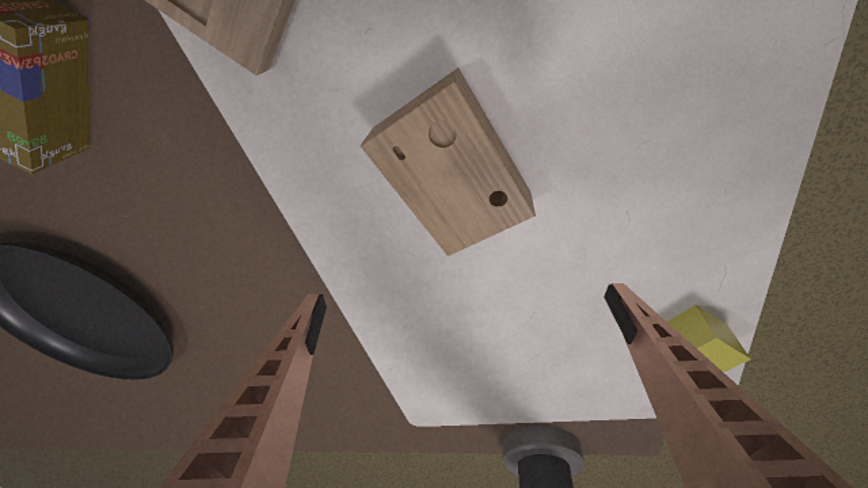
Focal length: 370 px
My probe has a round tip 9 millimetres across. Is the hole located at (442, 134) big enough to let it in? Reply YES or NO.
YES
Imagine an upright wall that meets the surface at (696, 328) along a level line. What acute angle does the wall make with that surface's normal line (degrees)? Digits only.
90
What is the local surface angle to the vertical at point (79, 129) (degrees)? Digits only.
0
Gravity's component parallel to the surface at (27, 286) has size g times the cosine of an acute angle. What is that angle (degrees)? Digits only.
90
